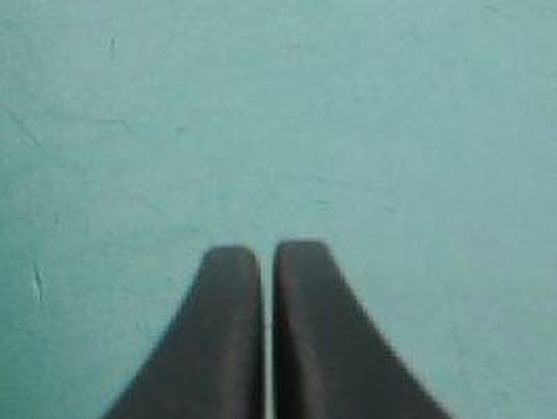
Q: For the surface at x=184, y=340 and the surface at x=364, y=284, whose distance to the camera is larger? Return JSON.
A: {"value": "surface at x=364, y=284"}
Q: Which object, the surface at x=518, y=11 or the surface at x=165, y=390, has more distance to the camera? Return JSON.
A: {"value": "surface at x=518, y=11"}
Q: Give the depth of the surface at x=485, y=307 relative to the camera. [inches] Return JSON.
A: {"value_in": 10.4}
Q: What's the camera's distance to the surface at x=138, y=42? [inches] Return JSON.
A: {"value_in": 11.2}
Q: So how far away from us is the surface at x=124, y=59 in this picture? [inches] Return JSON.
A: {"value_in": 11.1}
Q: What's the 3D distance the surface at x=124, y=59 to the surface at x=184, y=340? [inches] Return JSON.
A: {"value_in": 7.8}
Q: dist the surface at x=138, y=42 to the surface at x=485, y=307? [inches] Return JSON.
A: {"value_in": 4.6}
